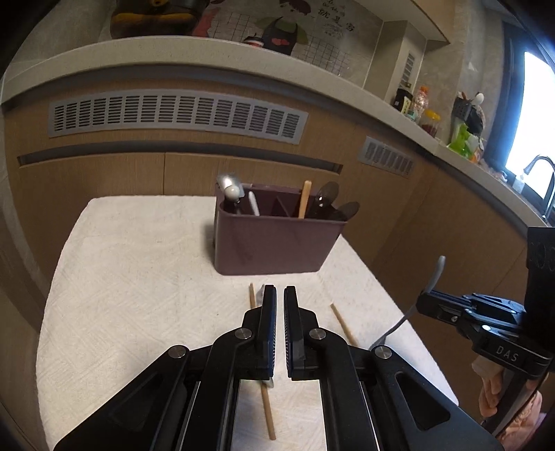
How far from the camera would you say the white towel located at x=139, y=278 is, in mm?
The depth is 240 mm.
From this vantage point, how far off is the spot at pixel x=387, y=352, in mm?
About 62 mm from the camera.
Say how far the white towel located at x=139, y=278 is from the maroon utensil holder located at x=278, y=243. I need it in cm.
That's roughly 19.8 cm.
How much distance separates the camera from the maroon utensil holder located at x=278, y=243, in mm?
282 mm, roughly.
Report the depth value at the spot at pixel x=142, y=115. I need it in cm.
It's about 29.7 cm away.
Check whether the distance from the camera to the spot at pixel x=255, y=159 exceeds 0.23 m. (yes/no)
yes
